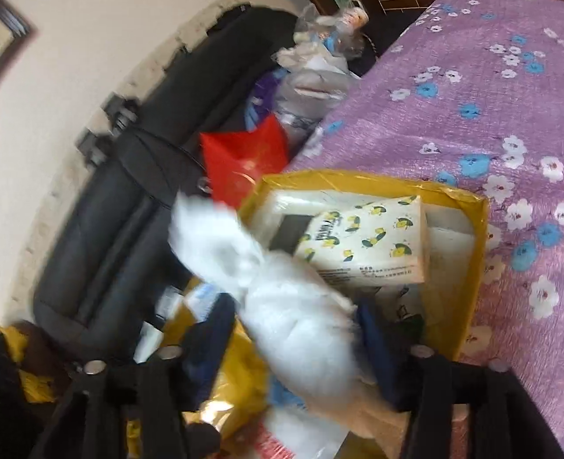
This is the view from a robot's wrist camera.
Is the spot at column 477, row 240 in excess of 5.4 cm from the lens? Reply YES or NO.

YES

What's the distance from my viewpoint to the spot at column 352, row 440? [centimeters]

8.8 cm

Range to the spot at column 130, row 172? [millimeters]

867 mm

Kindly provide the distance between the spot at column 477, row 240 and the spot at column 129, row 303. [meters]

1.091 m

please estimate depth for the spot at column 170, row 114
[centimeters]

90.3 cm

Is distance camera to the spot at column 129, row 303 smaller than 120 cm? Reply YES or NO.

YES

